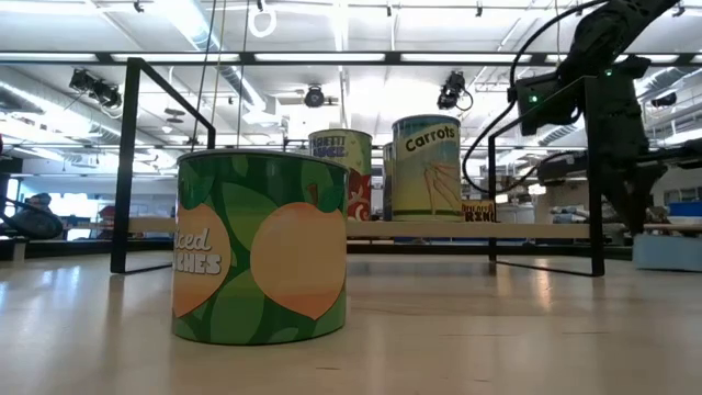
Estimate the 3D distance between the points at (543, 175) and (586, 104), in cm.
10.7
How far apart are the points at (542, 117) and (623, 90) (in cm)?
8.8
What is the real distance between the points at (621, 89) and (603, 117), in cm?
4.0
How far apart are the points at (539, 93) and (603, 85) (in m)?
0.069
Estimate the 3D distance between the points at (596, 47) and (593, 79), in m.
0.037
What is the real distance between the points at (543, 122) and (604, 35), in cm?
11.6
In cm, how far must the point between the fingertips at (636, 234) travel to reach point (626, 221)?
1.9
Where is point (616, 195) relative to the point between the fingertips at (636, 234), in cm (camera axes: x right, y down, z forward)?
-2.2, -4.3, 0.0
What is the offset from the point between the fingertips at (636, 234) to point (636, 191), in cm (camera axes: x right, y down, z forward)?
-0.5, -4.8, -0.7
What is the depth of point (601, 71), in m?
0.438
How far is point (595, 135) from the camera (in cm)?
43.3
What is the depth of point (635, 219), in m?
0.400
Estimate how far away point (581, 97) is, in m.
0.457
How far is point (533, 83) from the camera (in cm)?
47.9
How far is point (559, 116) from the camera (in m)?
0.463
